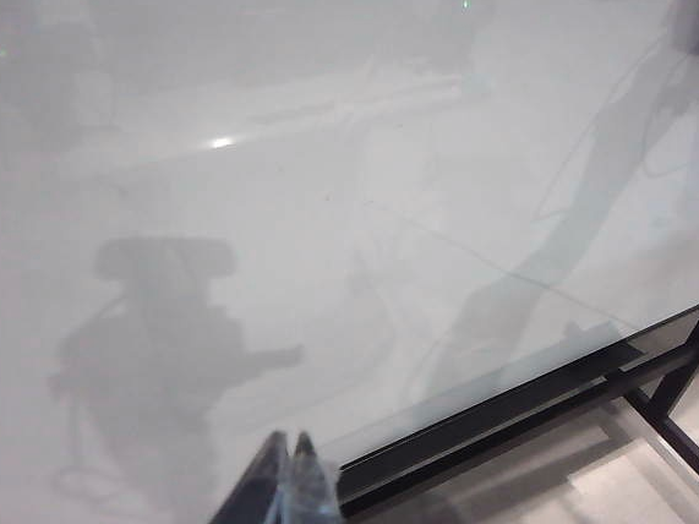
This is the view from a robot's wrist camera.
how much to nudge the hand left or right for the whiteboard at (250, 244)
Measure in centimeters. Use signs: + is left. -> 5.2
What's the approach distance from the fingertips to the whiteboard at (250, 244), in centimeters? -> 23.5
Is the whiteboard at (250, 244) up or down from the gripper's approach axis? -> down
